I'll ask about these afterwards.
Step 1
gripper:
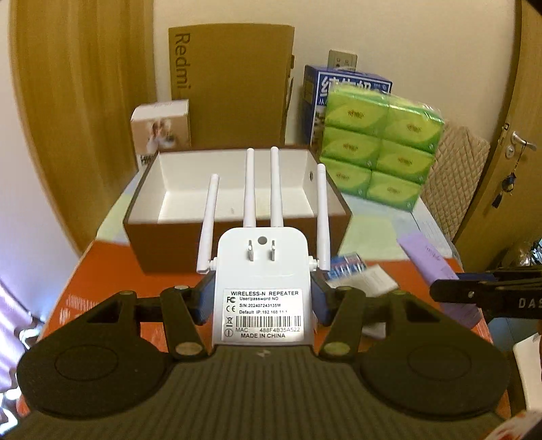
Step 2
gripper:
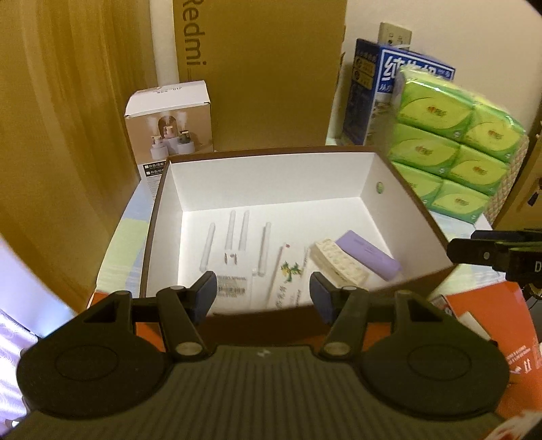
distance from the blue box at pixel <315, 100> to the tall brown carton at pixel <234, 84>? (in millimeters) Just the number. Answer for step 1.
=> 206
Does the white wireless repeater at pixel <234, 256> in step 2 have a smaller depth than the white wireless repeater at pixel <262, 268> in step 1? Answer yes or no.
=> No.
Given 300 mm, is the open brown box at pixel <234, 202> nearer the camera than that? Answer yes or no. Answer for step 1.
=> No.
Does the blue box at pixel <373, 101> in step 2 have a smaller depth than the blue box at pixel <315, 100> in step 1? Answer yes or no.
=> Yes.
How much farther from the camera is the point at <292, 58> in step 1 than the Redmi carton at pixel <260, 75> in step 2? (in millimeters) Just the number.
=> 137
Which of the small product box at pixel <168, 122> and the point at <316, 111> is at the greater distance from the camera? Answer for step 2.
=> point at <316, 111>
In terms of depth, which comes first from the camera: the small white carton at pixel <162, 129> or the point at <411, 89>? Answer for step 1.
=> small white carton at pixel <162, 129>
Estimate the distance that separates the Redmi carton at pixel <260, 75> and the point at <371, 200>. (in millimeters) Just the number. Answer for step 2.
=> 305
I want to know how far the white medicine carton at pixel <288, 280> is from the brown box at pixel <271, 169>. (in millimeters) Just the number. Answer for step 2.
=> 173
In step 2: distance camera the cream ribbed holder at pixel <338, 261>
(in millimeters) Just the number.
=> 318
